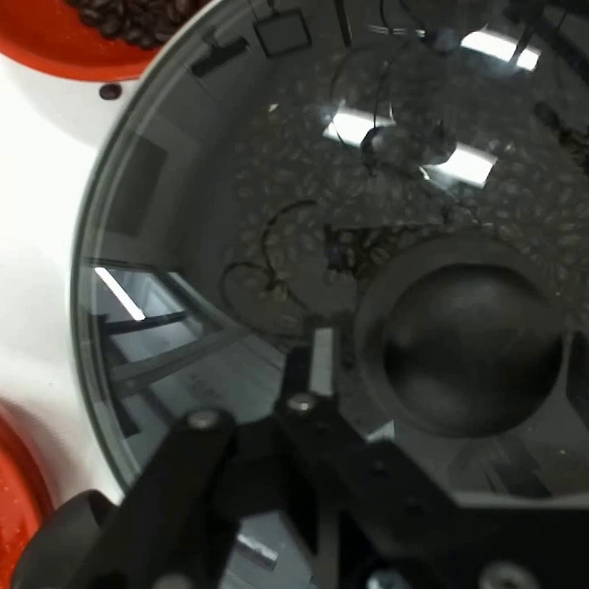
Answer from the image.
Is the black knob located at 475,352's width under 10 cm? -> Yes.
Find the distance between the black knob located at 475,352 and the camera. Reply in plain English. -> Approximately 15.8 cm.
